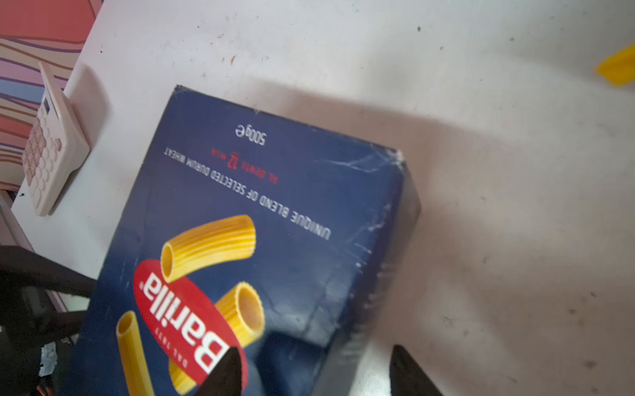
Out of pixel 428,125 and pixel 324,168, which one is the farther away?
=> Pixel 428,125
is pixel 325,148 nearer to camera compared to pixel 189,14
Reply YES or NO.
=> YES
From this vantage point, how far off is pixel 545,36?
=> 0.149m
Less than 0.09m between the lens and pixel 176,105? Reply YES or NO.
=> NO
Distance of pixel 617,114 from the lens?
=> 0.129m
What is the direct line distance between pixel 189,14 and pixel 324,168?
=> 0.290m
